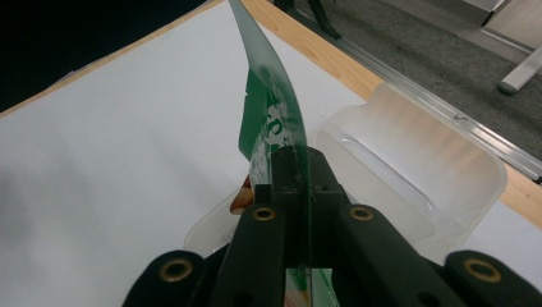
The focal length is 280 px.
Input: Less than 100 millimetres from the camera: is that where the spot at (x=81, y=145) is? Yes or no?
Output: no
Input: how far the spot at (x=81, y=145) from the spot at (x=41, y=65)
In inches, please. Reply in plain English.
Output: The distance separating the spot at (x=81, y=145) and the spot at (x=41, y=65) is roughly 36.9 inches.
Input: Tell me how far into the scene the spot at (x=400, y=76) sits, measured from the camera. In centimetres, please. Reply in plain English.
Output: From where the picture was taken, the spot at (x=400, y=76) is about 123.8 centimetres away.
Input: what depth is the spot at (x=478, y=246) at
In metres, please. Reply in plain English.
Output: From where the picture was taken, the spot at (x=478, y=246) is about 0.263 metres away.
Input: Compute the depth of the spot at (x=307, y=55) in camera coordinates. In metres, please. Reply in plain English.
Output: The distance between the lens and the spot at (x=307, y=55) is 0.418 metres.
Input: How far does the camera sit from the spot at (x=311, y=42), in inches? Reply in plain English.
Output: The range from the camera to the spot at (x=311, y=42) is 17.1 inches.
